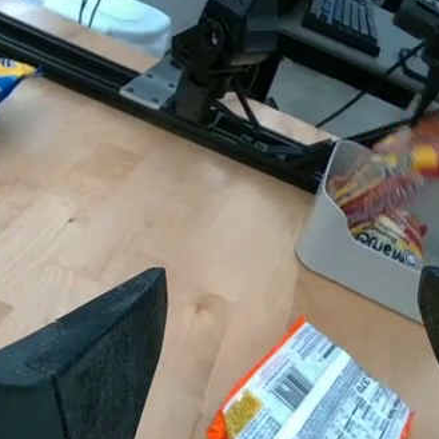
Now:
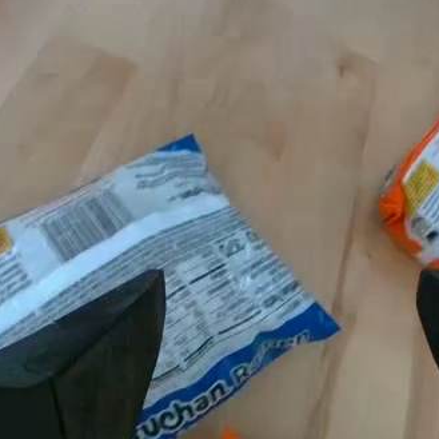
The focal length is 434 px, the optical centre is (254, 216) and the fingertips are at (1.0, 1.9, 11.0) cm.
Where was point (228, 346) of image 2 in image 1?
out of view
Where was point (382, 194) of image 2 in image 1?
[210, 423]
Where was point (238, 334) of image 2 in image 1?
out of view
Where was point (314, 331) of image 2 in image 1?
out of view
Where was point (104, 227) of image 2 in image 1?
out of view
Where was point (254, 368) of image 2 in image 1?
out of view
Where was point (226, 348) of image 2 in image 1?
out of view
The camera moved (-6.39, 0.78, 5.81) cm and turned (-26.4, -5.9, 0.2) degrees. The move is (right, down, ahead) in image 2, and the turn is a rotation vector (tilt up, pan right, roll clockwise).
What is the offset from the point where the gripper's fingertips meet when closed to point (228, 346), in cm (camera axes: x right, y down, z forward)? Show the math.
Match in image 1: out of view, so can't triangulate
Depth ≈ 15.4 cm
Right of the camera = (x - centre x) · depth / focal length = (228 - 254) · 15.4 / 434 = -0.9 cm
Down from the camera = (y - centre y) · depth / focal length = (346 - 216) · 15.4 / 434 = 4.6 cm
From the fingertips = (right, down, depth) - fingertips = (-0.9, 4.6, 15.4) - (1.0, 1.9, 11.0) = (-1.9, 2.7, 4.4) cm
Would closing now pinch that exact spot? no
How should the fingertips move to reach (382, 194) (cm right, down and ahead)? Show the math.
Match in image 1: (210, 423)
Lens distortion: small
Corrected for the turn = (210, 423) rotated by (26.4, 5.9, -0.2) degrees = (258, 209)
Shift in x = 258 - 382 = -124 px
Pixels from centre = 258 - 254 = 4 px
Depth = (focal length · move right - pixels from centre · move ahead) / shift = (434 · (-6.39) - 4 · 5.81) / (-124) = (-2773.26 - 23.24) / (-124) = -2796.5 / (-124) = 22.6 cm
Right of the camera = (x - centre x) · depth / focal length = (382 - 254) · 22.6 / 434 = 6.7 cm
Down from the camera = (y - centre y) · depth / focal length = (194 - 216) · 22.6 / 434 = -1.1 cm
From the fingertips = (right, down, depth) - fingertips = (6.7, -1.1, 22.6) - (1.0, 1.9, 11.0) = (5.7, -3.0, 11.6) cm
Would closing now pinch that exact spot? no
